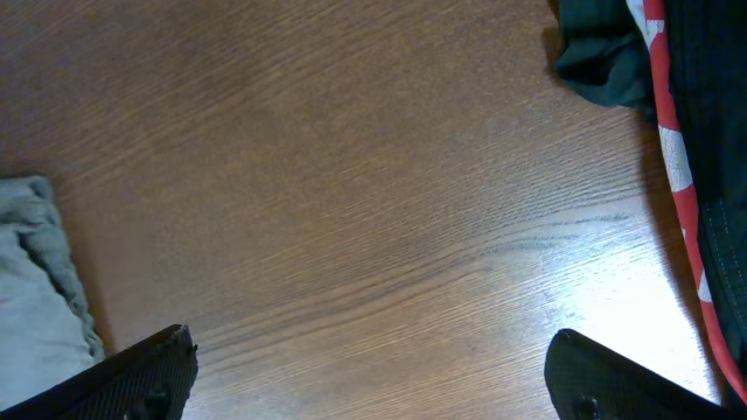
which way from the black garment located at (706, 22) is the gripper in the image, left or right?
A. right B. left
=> B
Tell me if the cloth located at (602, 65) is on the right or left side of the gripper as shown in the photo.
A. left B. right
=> B
